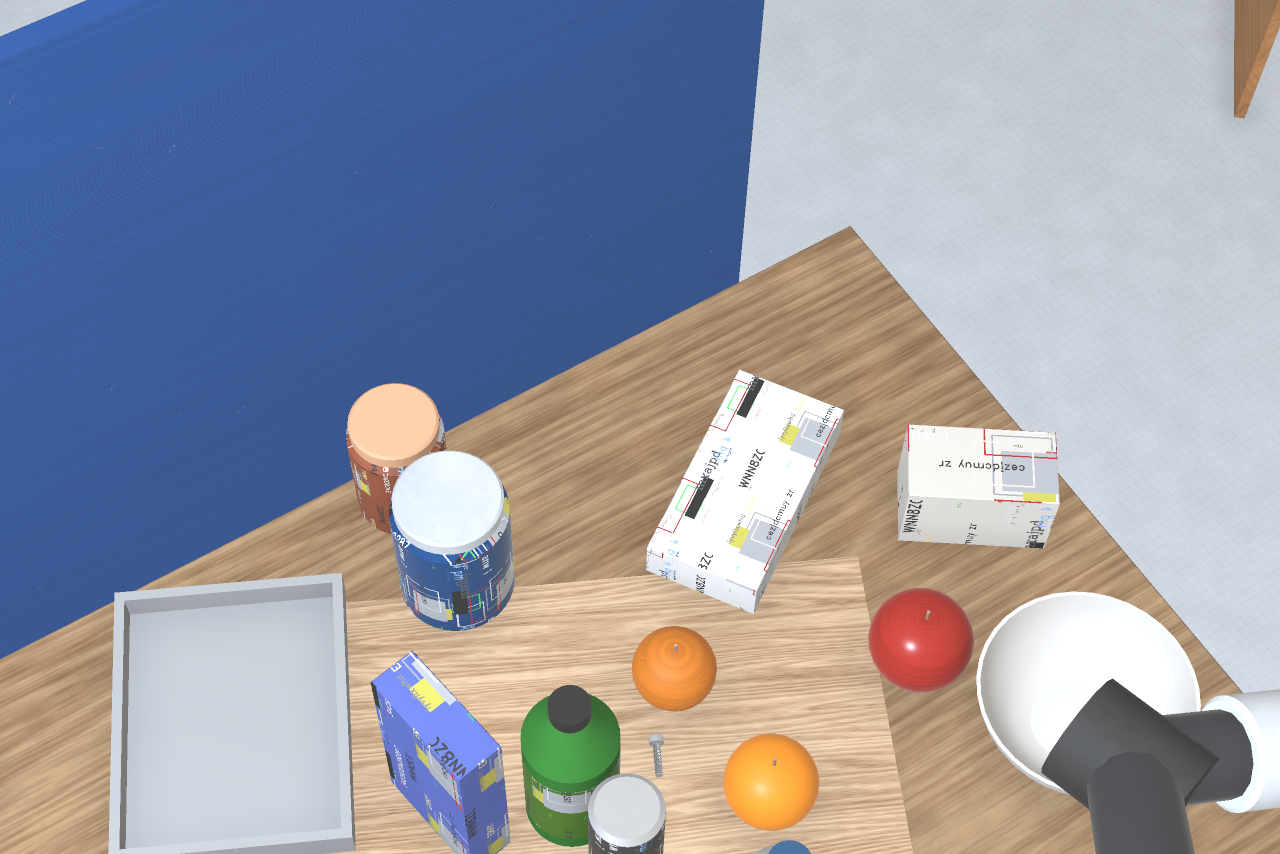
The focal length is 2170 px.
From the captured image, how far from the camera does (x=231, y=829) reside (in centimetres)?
159.5

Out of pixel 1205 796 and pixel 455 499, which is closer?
pixel 1205 796

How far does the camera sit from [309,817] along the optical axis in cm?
160.0

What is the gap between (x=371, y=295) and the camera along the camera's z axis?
1.88 meters

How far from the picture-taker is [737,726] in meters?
1.65

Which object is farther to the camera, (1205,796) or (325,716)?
(325,716)

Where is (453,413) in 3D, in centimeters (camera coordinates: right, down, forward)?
(-18.1, -1.3, 210.5)

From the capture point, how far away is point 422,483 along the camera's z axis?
1.60 m

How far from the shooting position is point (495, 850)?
1.58 metres

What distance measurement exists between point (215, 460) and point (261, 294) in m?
0.21

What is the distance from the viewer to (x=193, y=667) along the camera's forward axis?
5.457ft

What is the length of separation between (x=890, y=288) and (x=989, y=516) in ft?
0.86

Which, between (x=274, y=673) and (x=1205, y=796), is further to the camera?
(x=274, y=673)

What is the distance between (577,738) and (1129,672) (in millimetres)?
455

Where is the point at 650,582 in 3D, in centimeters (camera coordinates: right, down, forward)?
(0.8, 12.3, 171.1)

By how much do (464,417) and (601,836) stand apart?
73.5 cm

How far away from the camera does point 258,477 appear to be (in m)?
2.00
